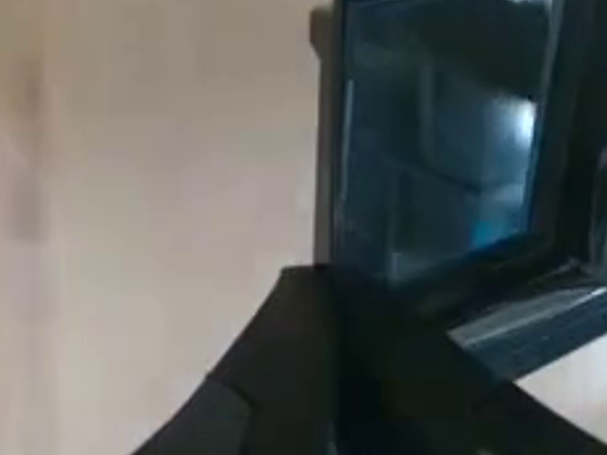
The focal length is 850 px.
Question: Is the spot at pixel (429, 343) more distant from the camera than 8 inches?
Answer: No

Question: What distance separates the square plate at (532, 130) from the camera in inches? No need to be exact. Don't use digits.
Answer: Five inches

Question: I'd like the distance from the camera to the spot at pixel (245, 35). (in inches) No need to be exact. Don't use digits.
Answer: Six inches

